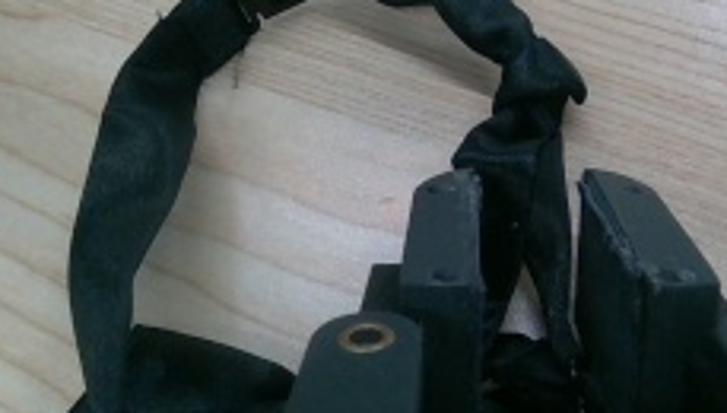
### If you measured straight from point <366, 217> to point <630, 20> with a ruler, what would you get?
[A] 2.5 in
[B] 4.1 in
A

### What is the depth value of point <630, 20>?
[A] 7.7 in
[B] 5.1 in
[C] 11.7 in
B

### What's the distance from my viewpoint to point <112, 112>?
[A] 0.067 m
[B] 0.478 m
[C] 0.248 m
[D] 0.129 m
D

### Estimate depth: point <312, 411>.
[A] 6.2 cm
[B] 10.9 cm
A

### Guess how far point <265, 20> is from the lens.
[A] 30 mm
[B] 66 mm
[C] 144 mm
C

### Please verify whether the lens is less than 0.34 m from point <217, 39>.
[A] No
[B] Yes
B

